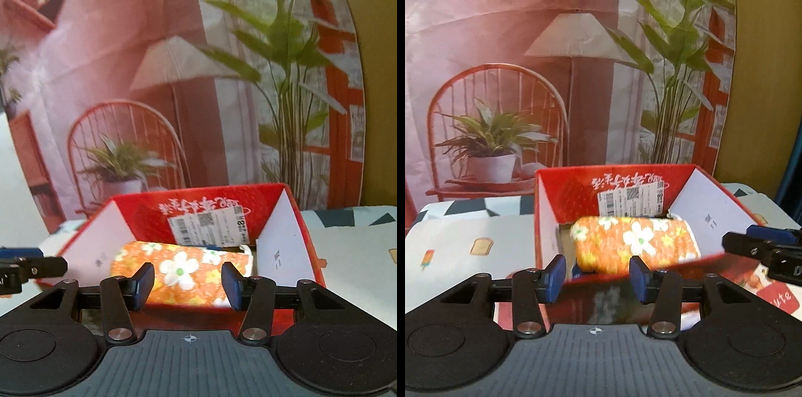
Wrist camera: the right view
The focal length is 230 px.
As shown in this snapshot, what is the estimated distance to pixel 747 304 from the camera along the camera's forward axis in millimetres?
62

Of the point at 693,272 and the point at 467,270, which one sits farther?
the point at 467,270

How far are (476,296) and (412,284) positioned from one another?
0.362 m

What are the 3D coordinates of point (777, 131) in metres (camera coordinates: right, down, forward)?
(0.604, -0.235, 0.597)

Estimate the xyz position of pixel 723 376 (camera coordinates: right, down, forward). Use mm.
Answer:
(29, 41, 36)

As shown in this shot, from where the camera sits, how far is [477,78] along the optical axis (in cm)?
45.2

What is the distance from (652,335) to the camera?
56 millimetres

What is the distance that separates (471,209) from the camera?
472 millimetres

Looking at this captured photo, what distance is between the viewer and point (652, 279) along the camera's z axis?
101 millimetres

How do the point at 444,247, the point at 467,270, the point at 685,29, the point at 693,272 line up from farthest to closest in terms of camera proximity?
the point at 685,29
the point at 444,247
the point at 467,270
the point at 693,272

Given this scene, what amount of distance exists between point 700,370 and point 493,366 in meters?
0.050

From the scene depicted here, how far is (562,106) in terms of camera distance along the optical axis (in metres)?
0.551

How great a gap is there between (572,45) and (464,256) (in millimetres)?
527

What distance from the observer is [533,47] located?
1.473ft

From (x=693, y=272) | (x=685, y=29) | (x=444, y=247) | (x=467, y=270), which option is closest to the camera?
(x=693, y=272)

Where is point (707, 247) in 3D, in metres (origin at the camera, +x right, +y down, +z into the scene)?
(0.176, 0.081, 0.352)

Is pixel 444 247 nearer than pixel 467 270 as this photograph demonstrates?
No

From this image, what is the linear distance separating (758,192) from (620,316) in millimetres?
771

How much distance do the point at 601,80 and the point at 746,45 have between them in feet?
1.679

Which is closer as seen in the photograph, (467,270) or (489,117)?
(467,270)

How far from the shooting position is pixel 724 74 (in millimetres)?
569

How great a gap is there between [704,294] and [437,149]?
2.294 ft

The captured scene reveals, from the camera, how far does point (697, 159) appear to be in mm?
710
